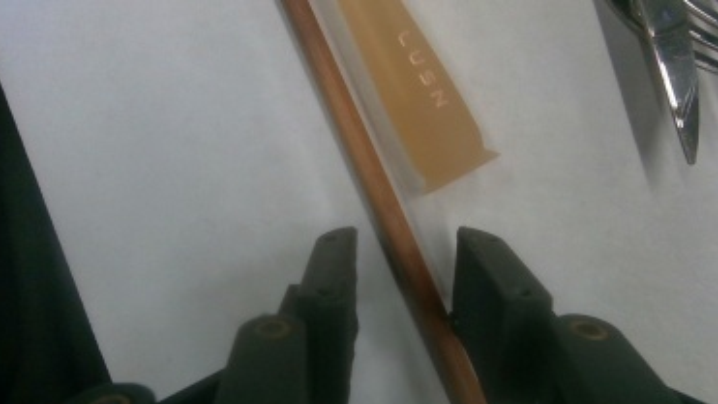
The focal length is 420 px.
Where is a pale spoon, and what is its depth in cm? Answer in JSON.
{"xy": [415, 95], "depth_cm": 10.0}
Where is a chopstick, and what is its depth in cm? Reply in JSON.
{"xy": [386, 223], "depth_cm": 11.4}
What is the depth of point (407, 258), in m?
0.115
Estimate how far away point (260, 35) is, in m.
0.111
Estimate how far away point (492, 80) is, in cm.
11.4
